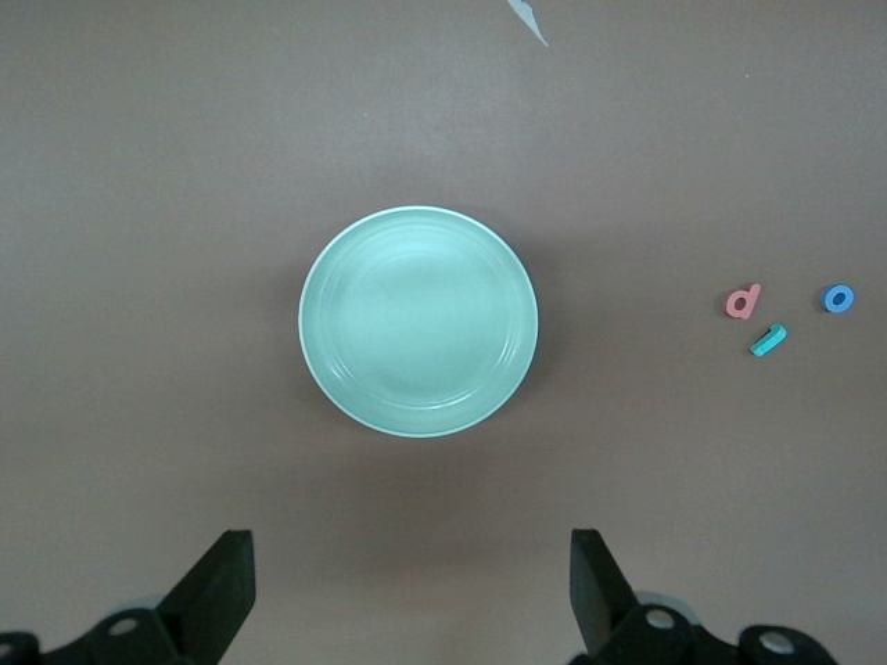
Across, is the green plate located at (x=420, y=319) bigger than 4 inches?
yes
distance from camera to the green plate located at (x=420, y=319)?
Roughly 46.3 centimeters.
